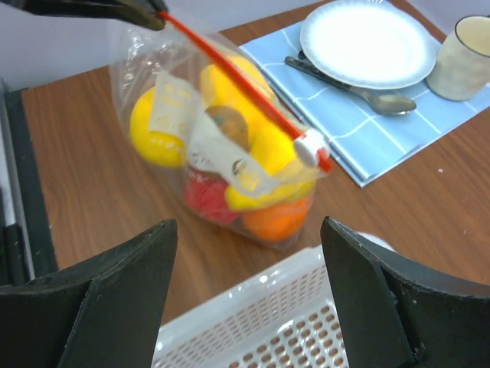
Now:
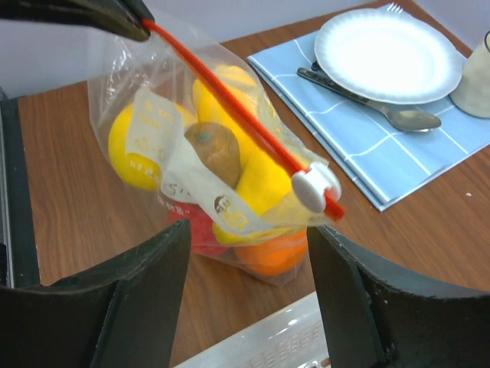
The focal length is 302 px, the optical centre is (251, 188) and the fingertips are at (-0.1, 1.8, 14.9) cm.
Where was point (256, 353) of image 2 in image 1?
[250, 303]
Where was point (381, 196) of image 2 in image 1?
[361, 173]
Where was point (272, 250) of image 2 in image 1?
[275, 216]
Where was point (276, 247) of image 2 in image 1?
[280, 213]
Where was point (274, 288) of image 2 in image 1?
[276, 252]
